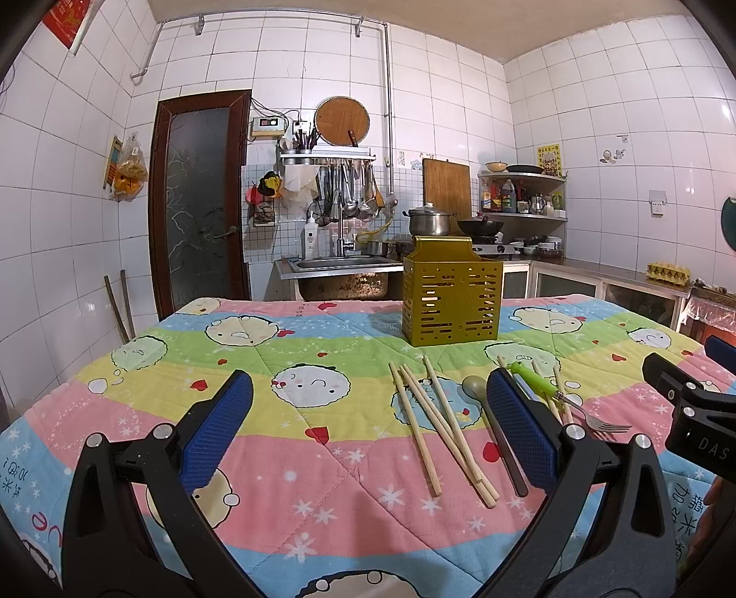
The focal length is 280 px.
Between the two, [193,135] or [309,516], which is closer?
[309,516]

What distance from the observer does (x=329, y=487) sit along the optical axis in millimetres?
173

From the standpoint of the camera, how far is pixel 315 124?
154.8cm

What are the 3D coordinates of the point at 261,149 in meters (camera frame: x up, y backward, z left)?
(0.876, -1.492, 0.652)

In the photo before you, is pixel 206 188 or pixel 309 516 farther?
pixel 206 188

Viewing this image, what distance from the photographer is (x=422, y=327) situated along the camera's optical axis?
1.394 feet

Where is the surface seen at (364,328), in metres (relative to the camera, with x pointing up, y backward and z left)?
(-0.061, -0.487, 0.007)

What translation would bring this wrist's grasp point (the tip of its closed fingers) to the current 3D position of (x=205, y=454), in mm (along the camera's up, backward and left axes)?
(-15, 64, 50)

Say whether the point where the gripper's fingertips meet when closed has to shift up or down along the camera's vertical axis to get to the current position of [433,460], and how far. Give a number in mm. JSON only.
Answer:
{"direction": "down", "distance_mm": 99}

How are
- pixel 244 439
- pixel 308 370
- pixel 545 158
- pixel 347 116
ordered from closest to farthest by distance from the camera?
1. pixel 244 439
2. pixel 308 370
3. pixel 347 116
4. pixel 545 158

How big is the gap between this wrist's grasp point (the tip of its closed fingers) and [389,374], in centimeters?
22.4

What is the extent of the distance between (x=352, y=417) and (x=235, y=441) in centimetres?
11.5

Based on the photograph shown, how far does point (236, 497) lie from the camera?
14.9 centimetres

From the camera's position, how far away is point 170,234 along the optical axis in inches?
55.84

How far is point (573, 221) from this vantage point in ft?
5.799

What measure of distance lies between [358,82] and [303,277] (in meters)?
1.482

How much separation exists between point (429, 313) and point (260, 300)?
1475mm

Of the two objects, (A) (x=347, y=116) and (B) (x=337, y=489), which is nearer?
(B) (x=337, y=489)

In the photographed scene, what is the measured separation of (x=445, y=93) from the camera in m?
1.828

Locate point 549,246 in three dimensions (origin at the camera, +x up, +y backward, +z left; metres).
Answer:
(0.348, -1.797, -1.348)

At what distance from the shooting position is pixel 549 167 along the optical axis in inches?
73.98

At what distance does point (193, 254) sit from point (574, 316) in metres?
1.842

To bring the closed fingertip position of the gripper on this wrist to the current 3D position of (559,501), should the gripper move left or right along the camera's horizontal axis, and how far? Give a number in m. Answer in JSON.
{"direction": "right", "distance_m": 0.042}

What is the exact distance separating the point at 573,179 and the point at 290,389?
2.421 m

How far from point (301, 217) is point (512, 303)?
1389mm

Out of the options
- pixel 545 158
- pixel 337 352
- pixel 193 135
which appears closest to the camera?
pixel 337 352

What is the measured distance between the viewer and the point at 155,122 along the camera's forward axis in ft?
3.877
